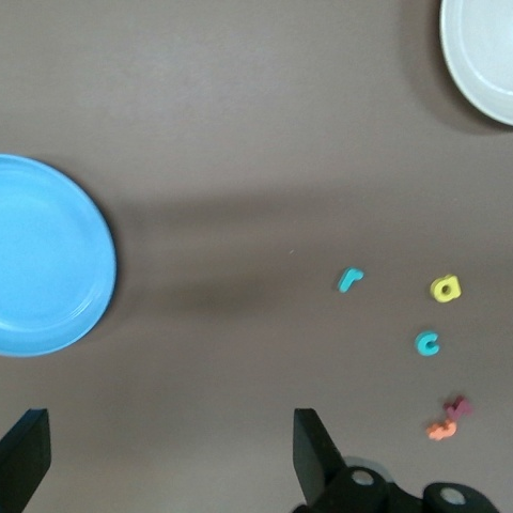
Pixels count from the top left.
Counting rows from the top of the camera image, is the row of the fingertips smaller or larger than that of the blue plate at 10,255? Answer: larger
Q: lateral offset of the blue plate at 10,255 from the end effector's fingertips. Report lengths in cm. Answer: 17.6 to the left
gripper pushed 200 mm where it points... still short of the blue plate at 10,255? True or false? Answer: true
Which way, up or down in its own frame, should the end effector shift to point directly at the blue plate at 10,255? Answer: up
